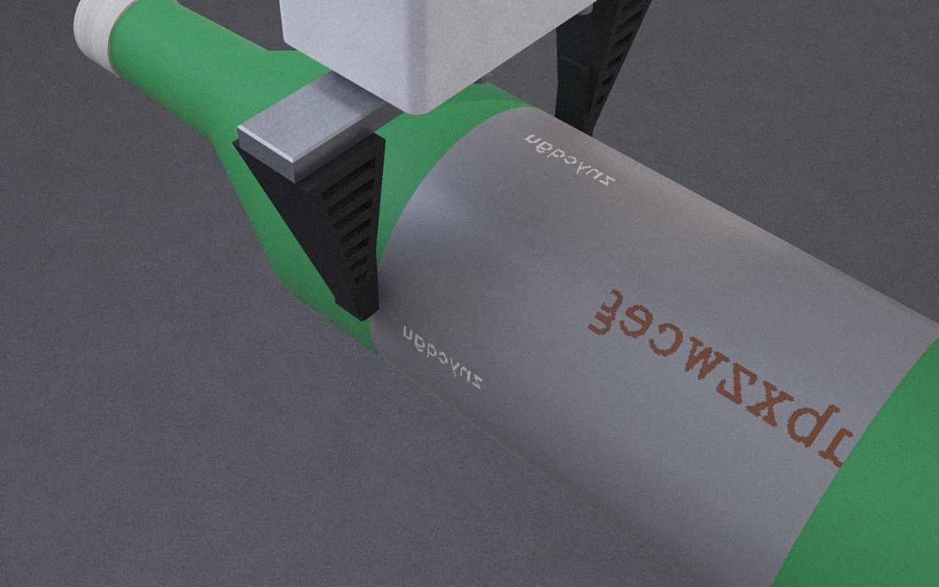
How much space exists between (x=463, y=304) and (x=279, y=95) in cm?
8.2

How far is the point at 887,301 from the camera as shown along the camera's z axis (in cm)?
23.8

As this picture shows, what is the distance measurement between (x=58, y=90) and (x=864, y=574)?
2221 mm

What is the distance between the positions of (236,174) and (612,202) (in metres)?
0.108

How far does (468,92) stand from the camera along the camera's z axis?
27.8 cm

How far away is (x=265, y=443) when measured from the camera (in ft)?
5.388

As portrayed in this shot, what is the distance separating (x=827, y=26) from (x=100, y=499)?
5.711ft

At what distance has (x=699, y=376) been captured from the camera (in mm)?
226

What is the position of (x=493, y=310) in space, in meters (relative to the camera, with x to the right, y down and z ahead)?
(0.005, 0.004, 0.248)

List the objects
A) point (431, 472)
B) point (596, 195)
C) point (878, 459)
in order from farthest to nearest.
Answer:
point (431, 472)
point (596, 195)
point (878, 459)

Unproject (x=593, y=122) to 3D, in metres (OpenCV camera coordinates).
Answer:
(0.033, -0.046, 0.303)

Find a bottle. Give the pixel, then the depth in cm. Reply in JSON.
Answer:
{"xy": [604, 323], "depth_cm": 23.6}

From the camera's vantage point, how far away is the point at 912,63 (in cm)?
232.6

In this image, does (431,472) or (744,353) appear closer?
(744,353)

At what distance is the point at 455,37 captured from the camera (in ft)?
0.684

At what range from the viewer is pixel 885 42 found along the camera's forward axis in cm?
237.5

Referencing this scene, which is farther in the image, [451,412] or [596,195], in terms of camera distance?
[451,412]

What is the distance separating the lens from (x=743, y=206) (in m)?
2.015
